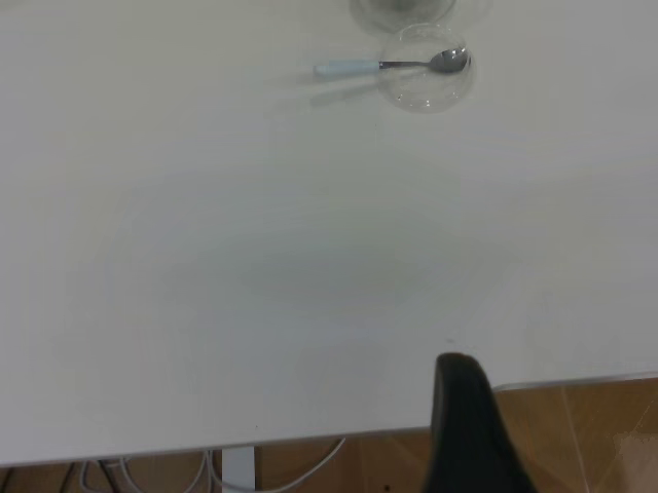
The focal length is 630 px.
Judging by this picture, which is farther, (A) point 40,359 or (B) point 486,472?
(A) point 40,359

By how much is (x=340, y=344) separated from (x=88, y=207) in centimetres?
24.5

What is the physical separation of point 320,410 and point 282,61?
1.077ft

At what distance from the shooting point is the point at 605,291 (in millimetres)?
478

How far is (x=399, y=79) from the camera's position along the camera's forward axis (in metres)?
0.576

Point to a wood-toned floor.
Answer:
[577,432]

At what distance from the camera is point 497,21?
23.64 inches

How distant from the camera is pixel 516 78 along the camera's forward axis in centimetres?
57.1

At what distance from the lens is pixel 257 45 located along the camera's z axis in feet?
1.973

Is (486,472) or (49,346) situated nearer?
(486,472)

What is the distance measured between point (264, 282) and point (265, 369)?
0.229 feet

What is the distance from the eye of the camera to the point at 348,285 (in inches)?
19.31

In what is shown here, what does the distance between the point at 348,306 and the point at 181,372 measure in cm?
13.3

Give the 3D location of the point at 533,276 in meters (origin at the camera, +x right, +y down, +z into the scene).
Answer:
(0.151, 0.018, 0.486)

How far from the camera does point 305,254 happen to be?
1.655ft

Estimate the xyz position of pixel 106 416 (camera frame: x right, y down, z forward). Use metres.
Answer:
(-0.165, 0.117, 0.457)

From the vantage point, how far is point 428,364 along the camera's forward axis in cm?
45.8
